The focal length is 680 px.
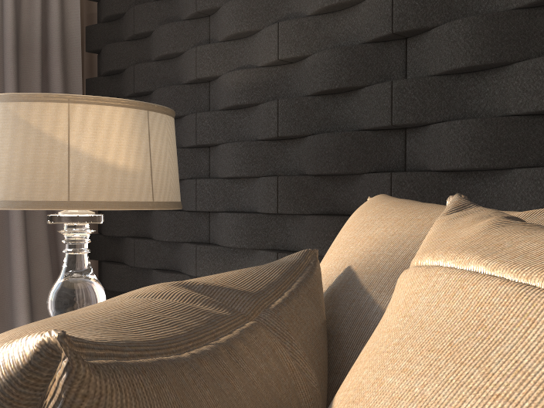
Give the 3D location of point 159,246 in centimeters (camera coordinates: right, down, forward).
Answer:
(-37, 14, 233)

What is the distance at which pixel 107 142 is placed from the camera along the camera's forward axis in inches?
55.7

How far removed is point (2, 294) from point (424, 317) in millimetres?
2504

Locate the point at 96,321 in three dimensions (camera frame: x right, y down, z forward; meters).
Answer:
(-0.09, 0.06, 0.36)

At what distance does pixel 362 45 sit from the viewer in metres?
1.56

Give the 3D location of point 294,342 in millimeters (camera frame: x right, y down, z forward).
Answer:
(18, 112, 547)

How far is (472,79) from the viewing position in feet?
4.39

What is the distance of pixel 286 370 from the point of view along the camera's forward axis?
1.64 feet

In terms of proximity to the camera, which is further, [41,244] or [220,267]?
[41,244]

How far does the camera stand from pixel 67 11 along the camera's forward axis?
9.16ft

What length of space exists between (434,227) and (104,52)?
2.28 m

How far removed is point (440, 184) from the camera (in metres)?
1.39

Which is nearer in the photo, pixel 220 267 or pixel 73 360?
pixel 73 360

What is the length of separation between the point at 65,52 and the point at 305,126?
4.66ft

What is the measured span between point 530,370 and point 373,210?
0.58 m

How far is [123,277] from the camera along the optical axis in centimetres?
252

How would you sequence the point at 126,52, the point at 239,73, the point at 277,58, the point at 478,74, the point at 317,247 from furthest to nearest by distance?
the point at 126,52 > the point at 239,73 > the point at 277,58 > the point at 317,247 > the point at 478,74

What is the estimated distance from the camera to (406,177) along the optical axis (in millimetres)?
1435

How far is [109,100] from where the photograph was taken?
56.0 inches

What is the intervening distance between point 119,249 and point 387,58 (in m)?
1.44

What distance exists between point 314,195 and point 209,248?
1.59 feet

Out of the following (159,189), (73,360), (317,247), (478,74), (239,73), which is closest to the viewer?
(73,360)

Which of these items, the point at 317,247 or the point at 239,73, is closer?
the point at 317,247
